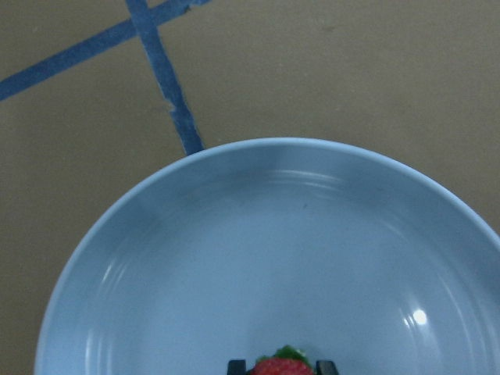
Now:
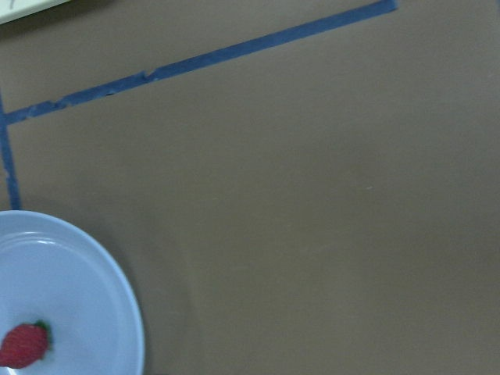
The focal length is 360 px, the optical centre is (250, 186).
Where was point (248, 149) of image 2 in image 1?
out of view
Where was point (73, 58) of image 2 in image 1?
out of view
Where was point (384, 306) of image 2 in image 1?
out of view
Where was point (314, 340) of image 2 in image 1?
out of view
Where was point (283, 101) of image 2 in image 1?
out of view
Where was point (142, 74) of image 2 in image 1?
out of view
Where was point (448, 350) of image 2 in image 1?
out of view
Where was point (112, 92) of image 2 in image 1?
out of view
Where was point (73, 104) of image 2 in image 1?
out of view
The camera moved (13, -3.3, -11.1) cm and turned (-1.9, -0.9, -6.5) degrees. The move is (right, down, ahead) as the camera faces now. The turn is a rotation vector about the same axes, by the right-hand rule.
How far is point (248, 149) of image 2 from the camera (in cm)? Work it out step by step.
Match in image 1: out of view, so can't triangulate
Depth ≈ 26.2 cm
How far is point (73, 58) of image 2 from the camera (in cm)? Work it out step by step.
Match in image 1: out of view, so can't triangulate
Depth ≈ 28.1 cm
